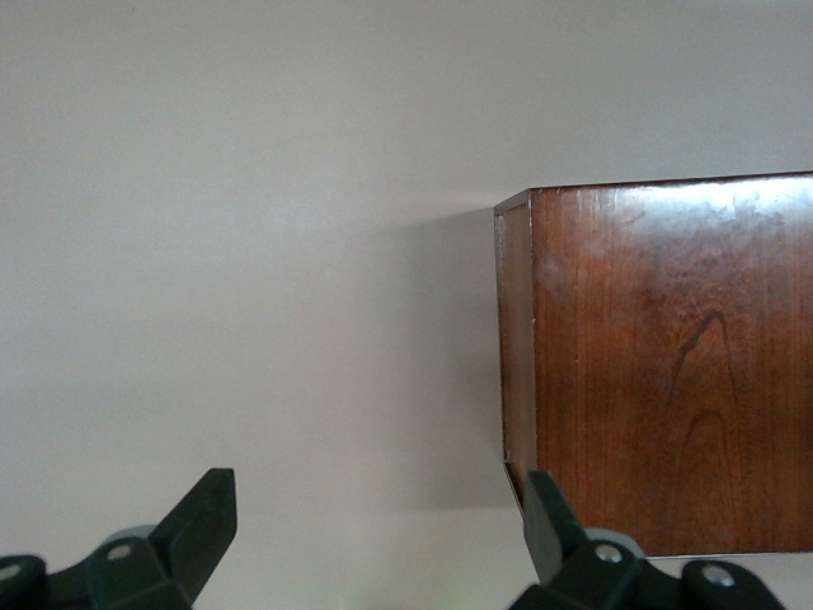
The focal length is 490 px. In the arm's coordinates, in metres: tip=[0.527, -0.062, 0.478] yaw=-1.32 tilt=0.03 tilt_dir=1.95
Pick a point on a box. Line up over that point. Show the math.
Box: at (661, 369)
Where the gripper would land: (415, 324)
Gap right in the image ≈ 0.219 m
Gap up in the image ≈ -0.018 m
Image right, in the arm's axes = (cos(yaw), sin(yaw)) = (cos(-1.32), sin(-1.32)) = (0.248, -0.969)
Image up, in the arm's axes = (-sin(yaw), cos(yaw)) = (0.969, 0.248)
Move = gap right × image right + gap up × image up = 0.219 × (0.248, -0.969) + (-0.018) × (0.969, 0.248) = (0.037, -0.217) m
New position = tip + move = (0.527, -0.062) + (0.037, -0.217) = (0.564, -0.279) m
Distance to move = √(0.037² + (-0.217)²) = 0.220 m
Already lined up (within 0.02 m)? 0.220 ≥ 0.02, so no
